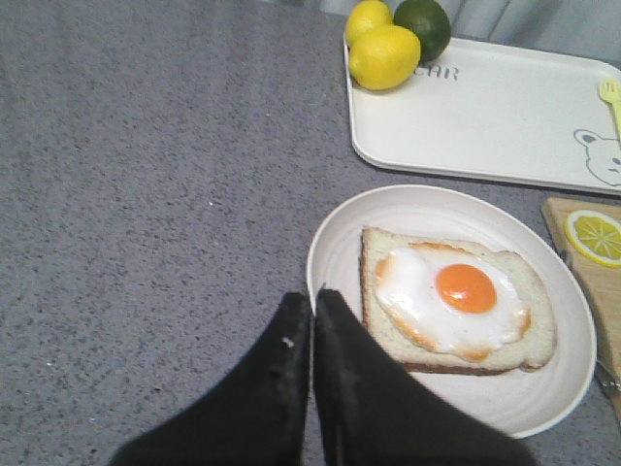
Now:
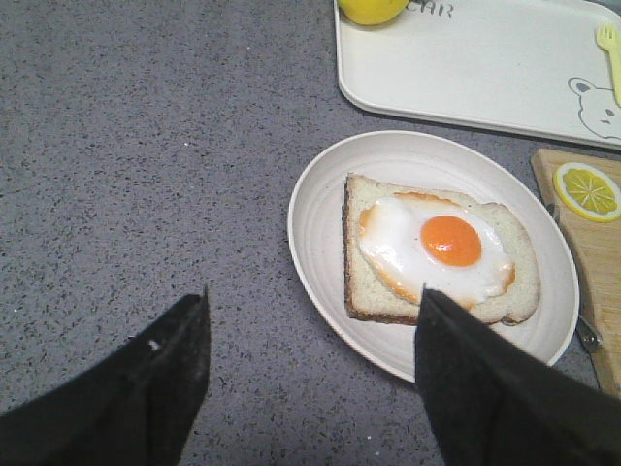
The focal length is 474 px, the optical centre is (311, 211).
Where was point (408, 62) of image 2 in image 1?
[416, 122]
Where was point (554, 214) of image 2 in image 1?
[567, 260]
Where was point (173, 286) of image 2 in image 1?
[197, 338]
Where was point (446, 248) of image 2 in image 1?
[461, 295]
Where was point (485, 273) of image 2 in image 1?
[501, 319]
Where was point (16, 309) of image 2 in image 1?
[50, 362]
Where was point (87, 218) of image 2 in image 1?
[118, 275]
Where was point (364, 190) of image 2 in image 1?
[379, 242]
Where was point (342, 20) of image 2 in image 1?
[354, 87]
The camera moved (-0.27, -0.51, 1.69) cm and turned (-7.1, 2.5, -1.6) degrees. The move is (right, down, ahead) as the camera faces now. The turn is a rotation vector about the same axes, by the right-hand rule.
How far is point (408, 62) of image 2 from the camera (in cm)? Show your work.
In image 1: (416, 122)
Lens distortion: small
Corrected for the turn = (416, 122) rotated by (7.1, -2.5, 1.6) degrees = (401, 63)
Shift in x = 401 − 408 = -7 px, too small to triangulate
Estimated depth ≈ 47.4 cm
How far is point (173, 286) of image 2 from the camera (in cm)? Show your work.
In image 1: (197, 338)
Lens distortion: small
Corrected for the turn = (197, 338) rotated by (7.1, -2.5, 1.6) degrees = (175, 274)
Shift in y = 274 − 286 = -12 px
Pixels from centre = 274 − 211 = 63 px
Depth = (focal length × move down − pixels from centre × move ahead) / shift = (474 × (-0.51) − 63 × 1.69) / (-12) = (-241.74 − 106.47) / (-12) = -348.21 / (-12) = 29.0 cm
